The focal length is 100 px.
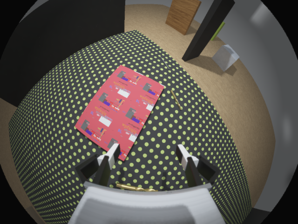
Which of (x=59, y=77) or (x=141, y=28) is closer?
(x=59, y=77)

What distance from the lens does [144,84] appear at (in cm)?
27.4

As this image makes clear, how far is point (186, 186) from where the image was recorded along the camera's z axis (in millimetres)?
212

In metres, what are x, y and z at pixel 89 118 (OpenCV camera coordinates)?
(-0.152, 0.016, 0.222)

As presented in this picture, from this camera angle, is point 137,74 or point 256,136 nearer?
point 137,74

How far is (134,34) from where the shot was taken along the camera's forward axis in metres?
0.37

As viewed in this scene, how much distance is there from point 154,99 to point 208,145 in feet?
0.72

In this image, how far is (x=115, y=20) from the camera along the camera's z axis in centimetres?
38.0

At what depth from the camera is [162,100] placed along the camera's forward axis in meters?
0.28

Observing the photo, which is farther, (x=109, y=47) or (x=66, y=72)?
(x=109, y=47)

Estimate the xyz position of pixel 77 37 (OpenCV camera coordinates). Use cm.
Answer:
(-39.2, -41.2, 32.5)

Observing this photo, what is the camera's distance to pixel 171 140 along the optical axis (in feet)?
0.81

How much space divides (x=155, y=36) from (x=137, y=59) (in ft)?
5.67

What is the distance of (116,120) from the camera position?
9.12 inches

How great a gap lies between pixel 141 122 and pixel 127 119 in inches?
1.39

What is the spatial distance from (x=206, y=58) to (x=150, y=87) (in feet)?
6.57

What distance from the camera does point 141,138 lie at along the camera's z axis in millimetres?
238

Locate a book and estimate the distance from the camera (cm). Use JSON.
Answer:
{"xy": [120, 109], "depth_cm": 24.1}
